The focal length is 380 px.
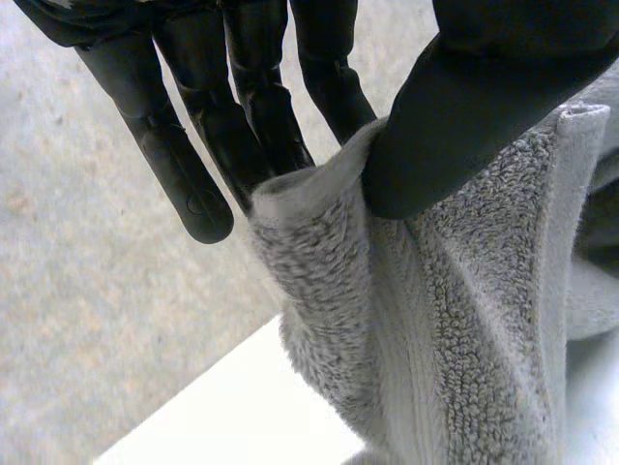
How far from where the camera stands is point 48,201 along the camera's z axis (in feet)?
1.95

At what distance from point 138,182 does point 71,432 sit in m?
0.42

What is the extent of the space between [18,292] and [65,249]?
0.09 m

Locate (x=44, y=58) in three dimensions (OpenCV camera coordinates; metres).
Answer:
(-0.419, -0.278, 0.592)

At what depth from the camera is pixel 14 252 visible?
1.889 feet

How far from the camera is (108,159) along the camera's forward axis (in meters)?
0.63

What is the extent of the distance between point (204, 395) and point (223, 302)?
0.547ft

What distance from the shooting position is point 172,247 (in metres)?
0.67

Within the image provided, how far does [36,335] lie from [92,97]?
39.2 cm

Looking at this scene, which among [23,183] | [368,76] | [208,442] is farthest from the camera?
[368,76]

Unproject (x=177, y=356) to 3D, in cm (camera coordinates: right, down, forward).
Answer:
(-23.8, 21.7, 67.7)

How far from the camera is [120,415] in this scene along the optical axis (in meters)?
0.64

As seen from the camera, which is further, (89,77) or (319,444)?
(89,77)

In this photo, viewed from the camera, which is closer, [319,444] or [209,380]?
[319,444]

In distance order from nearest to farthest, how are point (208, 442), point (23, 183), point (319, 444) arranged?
point (319, 444)
point (208, 442)
point (23, 183)

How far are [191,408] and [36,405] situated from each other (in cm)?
23.9

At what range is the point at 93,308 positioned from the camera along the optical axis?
0.62 meters

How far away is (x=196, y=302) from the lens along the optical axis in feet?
2.27

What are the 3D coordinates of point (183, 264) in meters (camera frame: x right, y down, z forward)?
(-0.229, 0.052, 0.682)

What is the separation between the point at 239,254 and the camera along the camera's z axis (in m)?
0.73

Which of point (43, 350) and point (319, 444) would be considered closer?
point (319, 444)

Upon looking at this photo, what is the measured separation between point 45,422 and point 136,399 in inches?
5.16

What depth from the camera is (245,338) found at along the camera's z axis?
2.398ft
